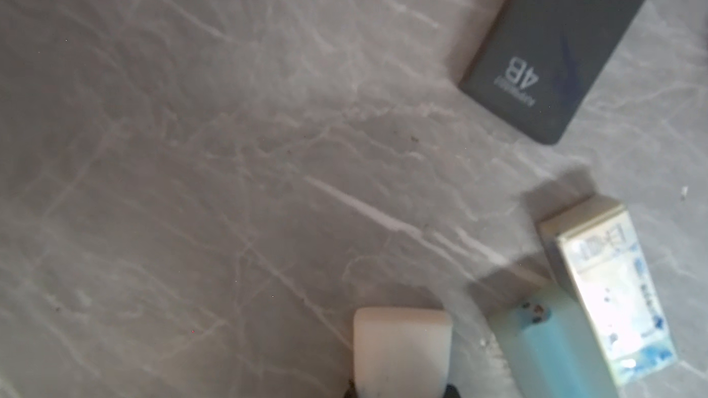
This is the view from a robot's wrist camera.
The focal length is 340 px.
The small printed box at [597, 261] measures 17 mm across.
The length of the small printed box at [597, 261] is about 43 mm.
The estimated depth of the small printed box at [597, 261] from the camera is 79 mm.
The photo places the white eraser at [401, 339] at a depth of 84 mm.
